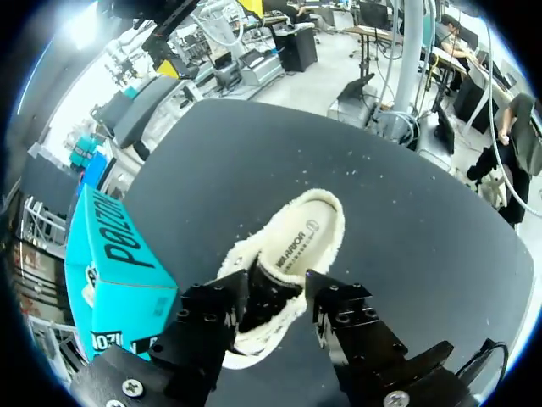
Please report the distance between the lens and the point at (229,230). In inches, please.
10.6 in
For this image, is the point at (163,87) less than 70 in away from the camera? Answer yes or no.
Yes
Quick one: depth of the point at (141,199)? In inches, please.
14.7 in
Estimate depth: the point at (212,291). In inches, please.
3.4 in
